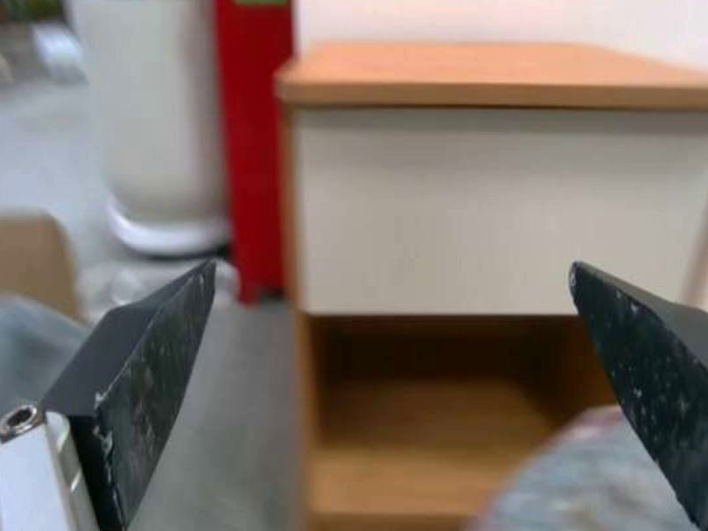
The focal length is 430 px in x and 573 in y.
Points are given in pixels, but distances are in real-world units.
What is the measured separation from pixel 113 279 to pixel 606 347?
3.613 ft

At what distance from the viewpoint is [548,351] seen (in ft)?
2.285

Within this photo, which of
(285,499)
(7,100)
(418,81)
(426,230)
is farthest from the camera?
(7,100)

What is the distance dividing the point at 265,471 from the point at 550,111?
0.515m

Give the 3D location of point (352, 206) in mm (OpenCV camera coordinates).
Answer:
(-2, -38, 364)

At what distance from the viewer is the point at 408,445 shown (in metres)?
0.571

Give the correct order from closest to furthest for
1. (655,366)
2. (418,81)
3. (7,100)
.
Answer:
1. (655,366)
2. (418,81)
3. (7,100)

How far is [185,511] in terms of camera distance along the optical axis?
57.7 centimetres

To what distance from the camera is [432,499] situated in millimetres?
512

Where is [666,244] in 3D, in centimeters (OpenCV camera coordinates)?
(27.7, -1.4, 37.8)

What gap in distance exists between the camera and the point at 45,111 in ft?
8.203

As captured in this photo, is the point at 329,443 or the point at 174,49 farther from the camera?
the point at 174,49

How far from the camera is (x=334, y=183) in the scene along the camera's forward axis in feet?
1.170

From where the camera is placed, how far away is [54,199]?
1.455 metres

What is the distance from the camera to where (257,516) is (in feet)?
1.878

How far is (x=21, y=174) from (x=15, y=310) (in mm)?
1472

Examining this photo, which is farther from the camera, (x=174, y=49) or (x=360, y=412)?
(x=174, y=49)

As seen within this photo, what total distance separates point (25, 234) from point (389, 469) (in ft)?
2.194

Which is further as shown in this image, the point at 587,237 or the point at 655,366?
the point at 587,237

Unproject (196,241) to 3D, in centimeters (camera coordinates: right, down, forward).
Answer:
(-38.3, -4.5, 103.9)

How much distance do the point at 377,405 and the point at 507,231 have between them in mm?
322

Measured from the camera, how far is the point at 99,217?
1.335m

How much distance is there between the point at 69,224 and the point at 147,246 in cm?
48.1
